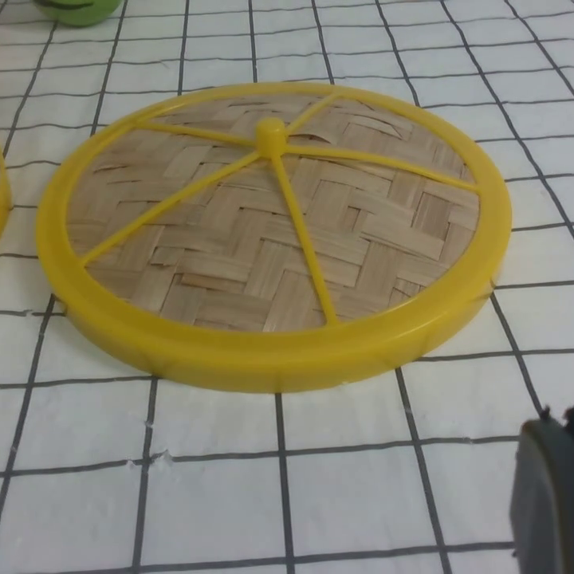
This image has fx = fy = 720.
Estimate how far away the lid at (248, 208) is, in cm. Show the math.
Actual span: about 20.8 cm
Edges: (63, 196), (509, 226)
Span in pixels = sqrt((509 - 63)^2 + (226 - 196)^2) = 447 px
Distance = focal length * actual span / span in pixels = 720 * 20.8 / 447 = 33.5 cm
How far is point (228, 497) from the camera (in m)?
0.248
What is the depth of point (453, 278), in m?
0.293
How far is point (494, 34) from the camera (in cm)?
50.3
